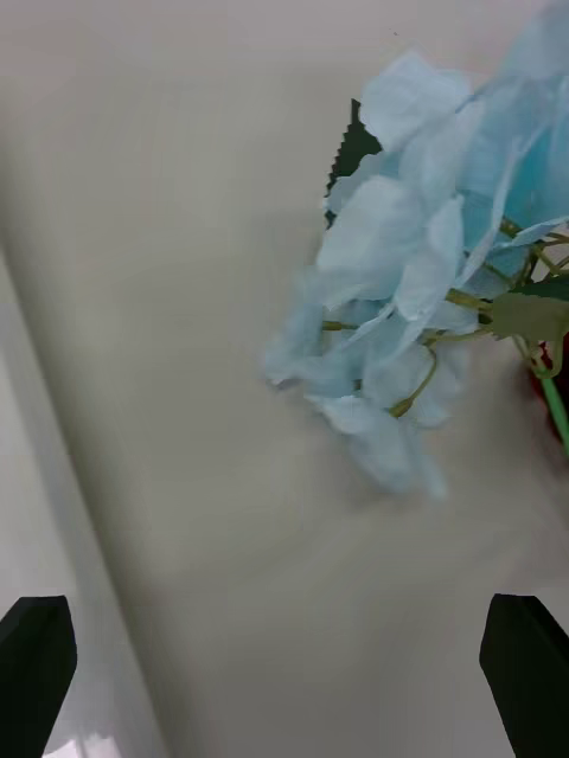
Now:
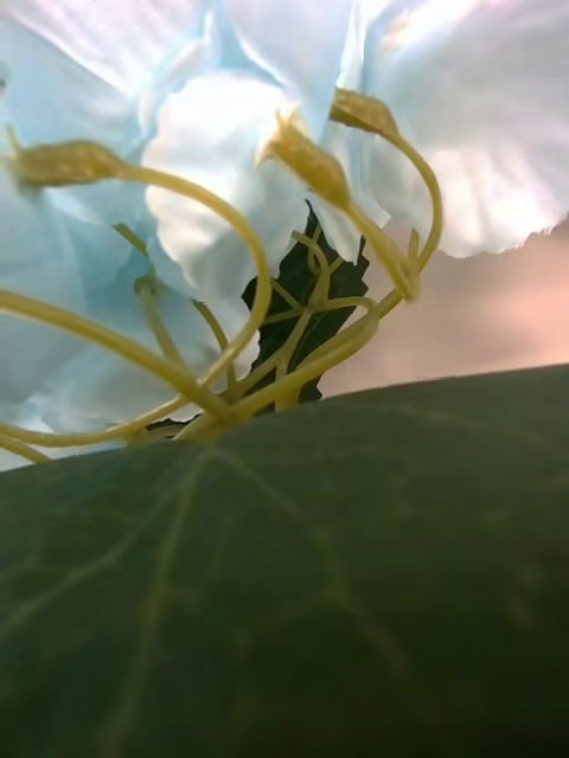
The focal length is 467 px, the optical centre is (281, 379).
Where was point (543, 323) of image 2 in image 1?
out of view
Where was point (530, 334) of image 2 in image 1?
out of view
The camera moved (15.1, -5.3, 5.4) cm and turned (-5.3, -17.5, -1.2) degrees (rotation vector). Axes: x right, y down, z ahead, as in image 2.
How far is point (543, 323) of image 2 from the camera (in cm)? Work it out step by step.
Match in image 1: out of view, so can't triangulate
Estimated depth: about 12.2 cm
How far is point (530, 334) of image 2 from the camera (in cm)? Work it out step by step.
Match in image 1: out of view, so can't triangulate
Estimated depth: about 12.2 cm
